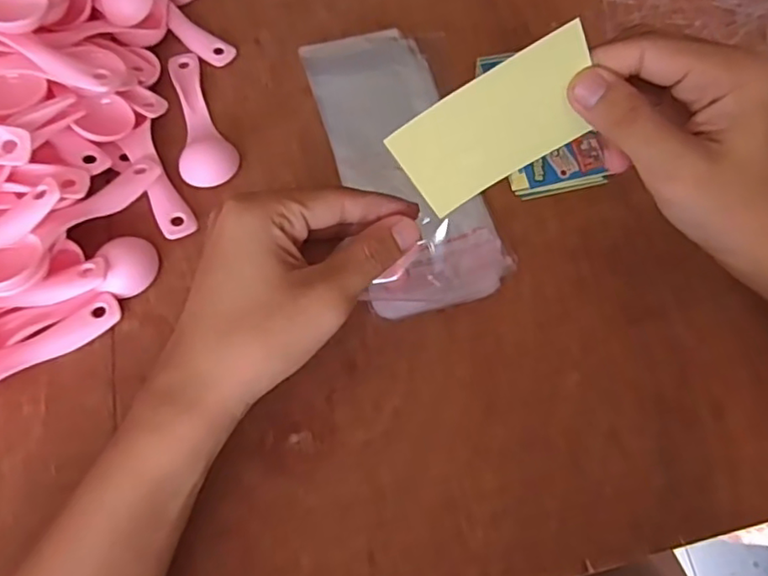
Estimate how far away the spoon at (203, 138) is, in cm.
39.6
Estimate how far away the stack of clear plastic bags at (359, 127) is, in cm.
39.4
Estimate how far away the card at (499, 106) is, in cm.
26.6
